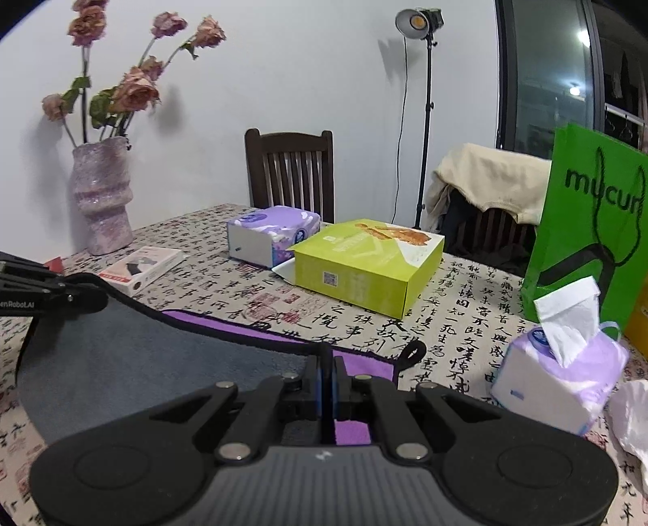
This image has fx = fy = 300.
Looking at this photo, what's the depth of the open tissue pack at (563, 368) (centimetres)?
About 17 cm
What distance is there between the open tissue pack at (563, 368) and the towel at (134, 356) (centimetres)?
About 32 cm
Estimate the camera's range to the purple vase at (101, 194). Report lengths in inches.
About 18 in
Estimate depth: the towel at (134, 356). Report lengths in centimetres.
About 18 cm
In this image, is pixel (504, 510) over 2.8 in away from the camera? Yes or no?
No
